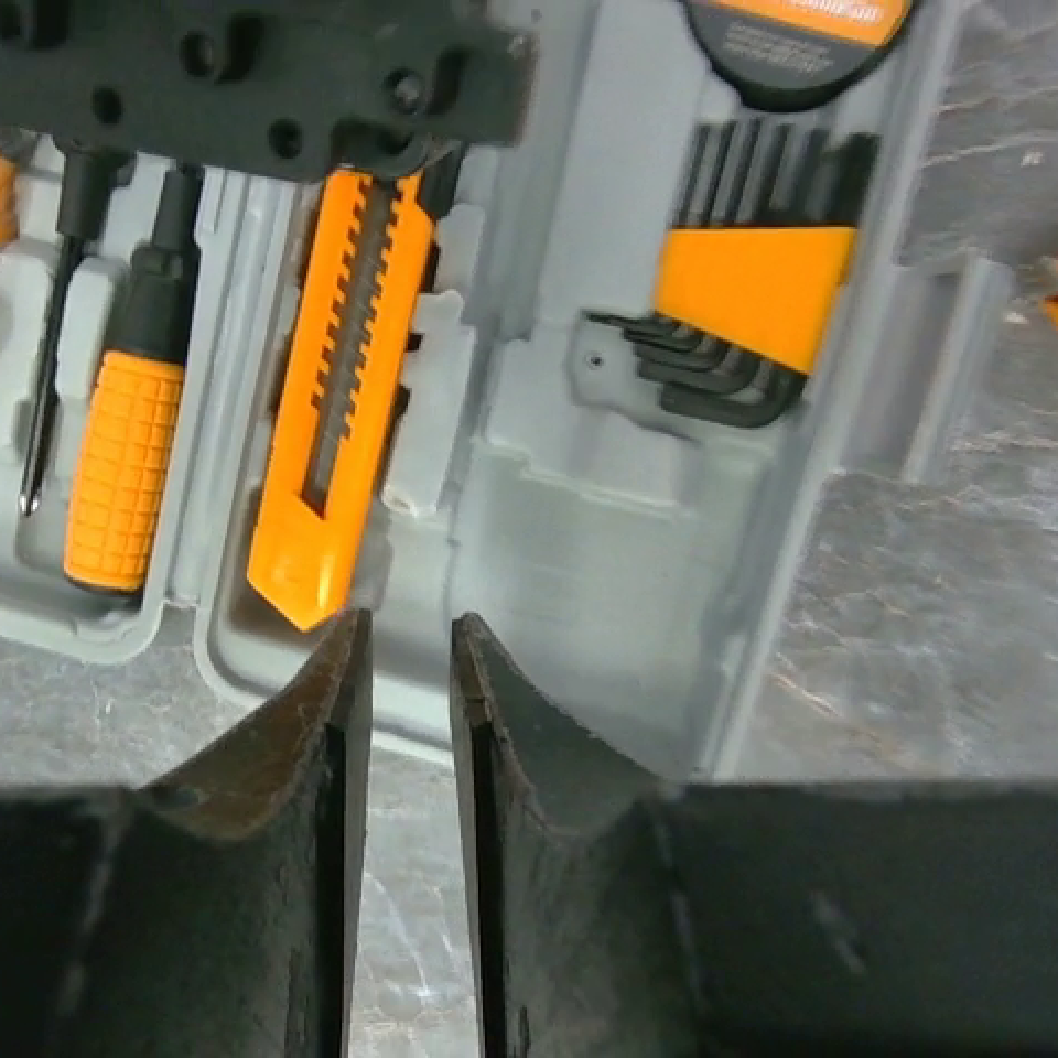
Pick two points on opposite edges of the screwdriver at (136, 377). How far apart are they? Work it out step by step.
Actual span ≈ 1.9 cm
Endpoints: (100, 370), (182, 386)
Apparent span = √((182 - 100)² + (386 - 370)²) = 84 px
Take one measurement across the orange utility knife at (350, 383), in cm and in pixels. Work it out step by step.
Actual span ≈ 2.4 cm
Endpoints: (287, 367), (395, 395)
Apparent span = √((395 - 287)² + (395 - 367)²) = 112 px
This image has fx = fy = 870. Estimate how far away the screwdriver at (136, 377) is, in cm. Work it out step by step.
Distance from the camera = focal length · actual span / apparent span = 870 · 1.9 / 84 = 19.7 cm
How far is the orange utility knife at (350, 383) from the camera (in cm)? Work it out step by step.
Distance from the camera = focal length · actual span / apparent span = 870 · 2.4 / 112 = 18.6 cm
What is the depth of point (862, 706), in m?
0.197
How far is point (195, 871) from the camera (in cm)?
4.5
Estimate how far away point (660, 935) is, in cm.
4.3
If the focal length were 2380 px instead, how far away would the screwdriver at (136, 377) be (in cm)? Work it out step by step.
Distance from the camera = focal length · actual span / apparent span = 2380 · 1.9 / 84 = 53.8 cm
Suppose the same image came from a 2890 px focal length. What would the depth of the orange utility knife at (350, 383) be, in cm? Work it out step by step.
Distance from the camera = focal length · actual span / apparent span = 2890 · 2.4 / 112 = 61.9 cm
